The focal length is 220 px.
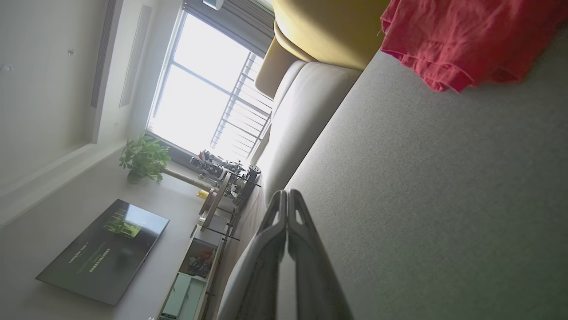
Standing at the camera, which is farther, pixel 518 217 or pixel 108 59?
pixel 108 59

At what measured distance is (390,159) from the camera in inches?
8.99

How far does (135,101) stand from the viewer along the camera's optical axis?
372.4 cm

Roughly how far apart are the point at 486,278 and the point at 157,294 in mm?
2912

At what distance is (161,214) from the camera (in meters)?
3.15

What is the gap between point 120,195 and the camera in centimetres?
306.3

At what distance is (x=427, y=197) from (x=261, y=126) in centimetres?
424.4

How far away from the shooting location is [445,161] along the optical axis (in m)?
0.17

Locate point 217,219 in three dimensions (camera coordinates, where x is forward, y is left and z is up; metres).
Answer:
(3.170, 0.981, -0.604)

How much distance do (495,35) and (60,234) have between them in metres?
3.47

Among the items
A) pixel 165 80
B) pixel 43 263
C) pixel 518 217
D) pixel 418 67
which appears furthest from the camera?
pixel 165 80

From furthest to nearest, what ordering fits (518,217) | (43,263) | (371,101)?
(43,263) > (371,101) > (518,217)

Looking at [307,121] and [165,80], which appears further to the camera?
[165,80]

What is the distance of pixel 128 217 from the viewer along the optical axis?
280.6 centimetres

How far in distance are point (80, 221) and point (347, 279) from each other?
341.8 centimetres

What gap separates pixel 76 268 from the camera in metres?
2.08

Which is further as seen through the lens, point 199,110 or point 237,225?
point 199,110

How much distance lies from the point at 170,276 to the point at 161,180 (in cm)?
172.7

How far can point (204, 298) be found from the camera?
7.220 feet

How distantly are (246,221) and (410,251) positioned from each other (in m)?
2.65

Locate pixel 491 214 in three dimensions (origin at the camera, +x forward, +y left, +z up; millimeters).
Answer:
(136, -132, -23)

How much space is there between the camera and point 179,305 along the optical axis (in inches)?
79.91

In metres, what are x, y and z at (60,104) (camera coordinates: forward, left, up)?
(2.414, 2.609, 0.854)
